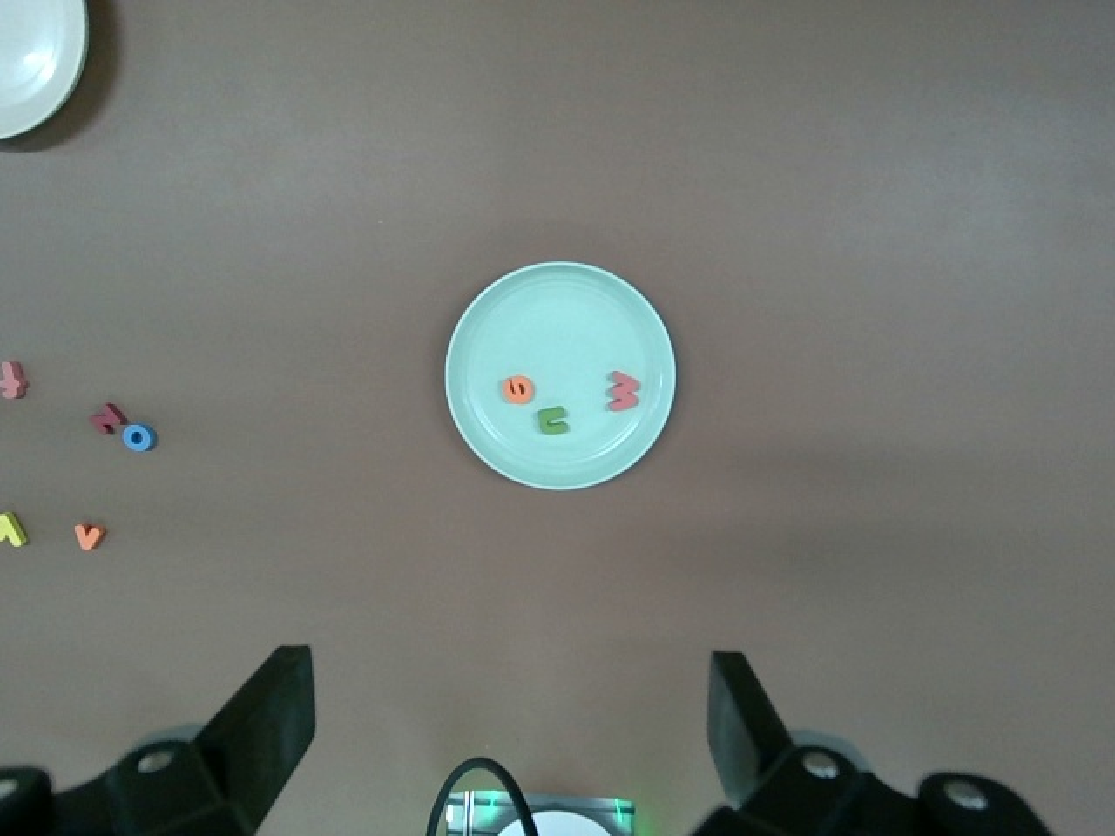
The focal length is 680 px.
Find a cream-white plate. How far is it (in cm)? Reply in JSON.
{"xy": [44, 33], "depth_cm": 53.3}
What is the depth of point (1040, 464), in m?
0.63
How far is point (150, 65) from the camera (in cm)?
54.7
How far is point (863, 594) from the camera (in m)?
0.65
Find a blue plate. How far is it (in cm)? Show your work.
Location: (560, 364)
Opposite edges: (446, 375), (675, 375)
Span in the image = 675 - 446 = 229 px
Actual span ≈ 19.7 cm
Depth = focal length * actual span / span in the image = 680 * 19.7 / 229 = 58.5 cm
